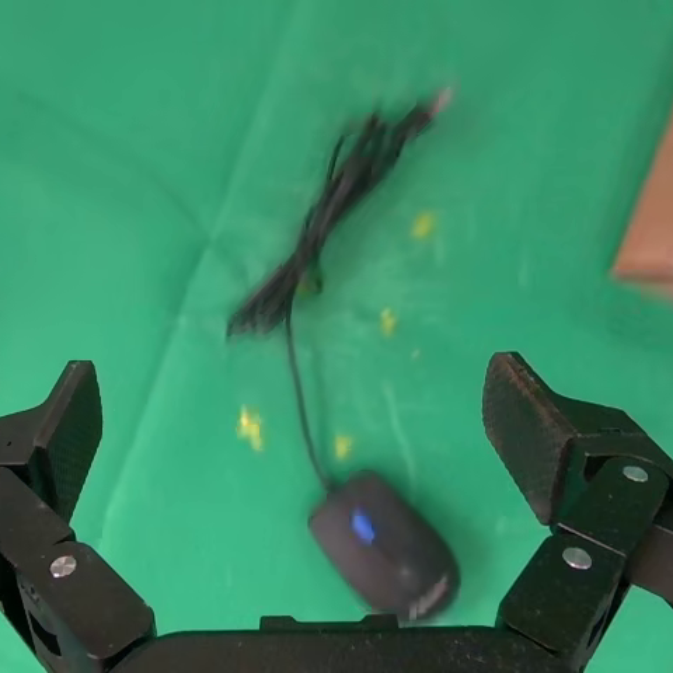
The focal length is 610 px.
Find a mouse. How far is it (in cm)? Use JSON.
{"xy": [390, 554], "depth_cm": 32.4}
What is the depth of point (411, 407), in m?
0.353
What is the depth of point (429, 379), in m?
0.353
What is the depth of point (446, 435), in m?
0.361
